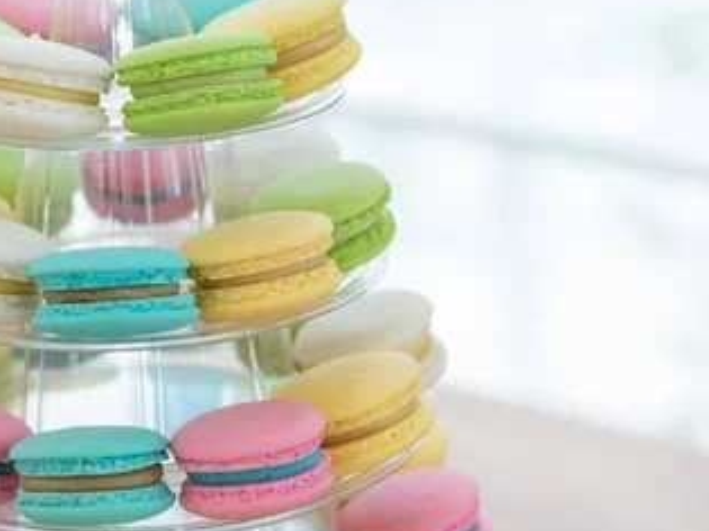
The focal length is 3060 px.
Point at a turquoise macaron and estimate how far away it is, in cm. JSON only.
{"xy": [113, 293], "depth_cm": 84.2}
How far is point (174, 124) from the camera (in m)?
0.835
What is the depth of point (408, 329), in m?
0.923
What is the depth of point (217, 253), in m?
0.854
